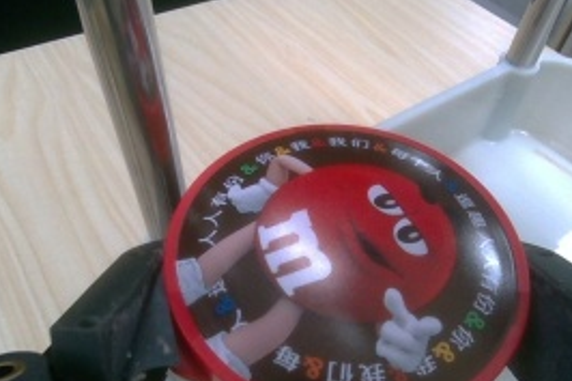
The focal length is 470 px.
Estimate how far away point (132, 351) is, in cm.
7.4
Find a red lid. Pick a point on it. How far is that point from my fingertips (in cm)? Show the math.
Where the fingertips would meet: pixel (328, 263), depth ≈ 11.2 cm
Red lid: pixel (347, 283), depth ≈ 7.8 cm
Forward = object depth − fingertip depth = 7.8 − 11.2 = -3.4 cm
Right of the fingertips ≈ 0.0 cm
Down from the fingertips ≈ 0.1 cm
Straight-line distance = √(forward² + right² + down²) = √((-3.4)² + 0.0² + 0.1²) = 3.4 cm
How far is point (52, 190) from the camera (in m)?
0.240
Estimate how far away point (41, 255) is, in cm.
21.5
